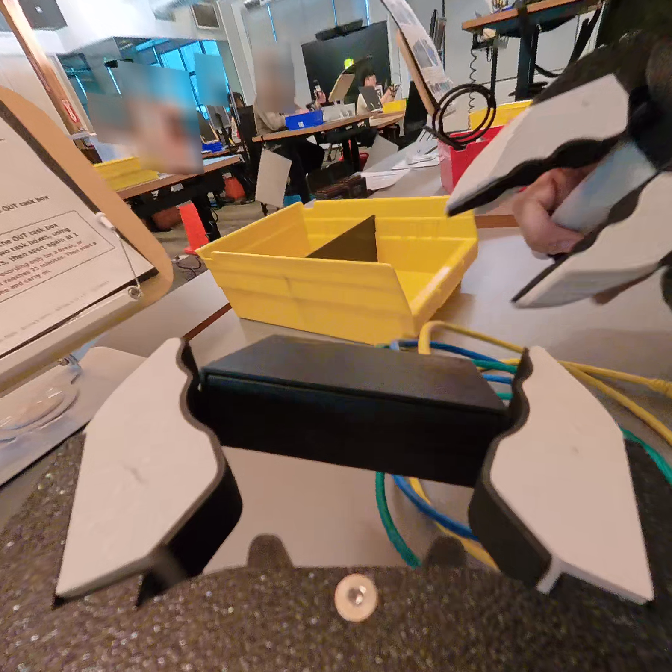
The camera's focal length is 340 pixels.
(1) Is point (250, 364) less than 0.24 m from the camera?
Solution: yes
(2) Is point (145, 353) less than 0.2 m from the camera?
Solution: no
(3) Is point (97, 520) less than 0.15 m from the camera?
Solution: yes
(4) Is point (635, 64) less than 0.3 m from the camera?
Solution: yes
(5) Is point (667, 76) less than 0.1 m from the camera?
Solution: no
(6) Is point (69, 283) less than 0.24 m from the camera?
Solution: no
(7) Distance, point (97, 520) to point (667, 76)?
Solution: approximately 0.249 m
